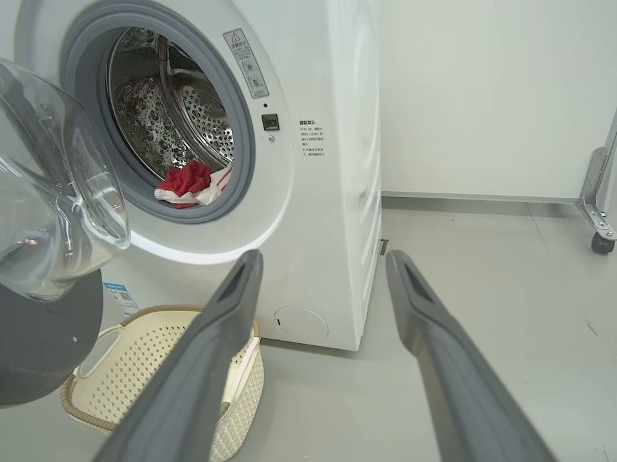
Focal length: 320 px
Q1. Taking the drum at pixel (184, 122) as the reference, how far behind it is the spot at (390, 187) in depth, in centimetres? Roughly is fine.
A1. about 17cm

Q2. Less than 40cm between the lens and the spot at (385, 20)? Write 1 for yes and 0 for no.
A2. 0

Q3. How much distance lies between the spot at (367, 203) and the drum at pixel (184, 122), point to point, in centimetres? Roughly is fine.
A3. about 57cm

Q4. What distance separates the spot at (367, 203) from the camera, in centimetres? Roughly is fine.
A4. about 61cm

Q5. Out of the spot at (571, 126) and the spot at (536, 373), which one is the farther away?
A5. the spot at (571, 126)

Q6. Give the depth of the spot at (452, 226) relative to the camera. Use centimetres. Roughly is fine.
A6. about 96cm

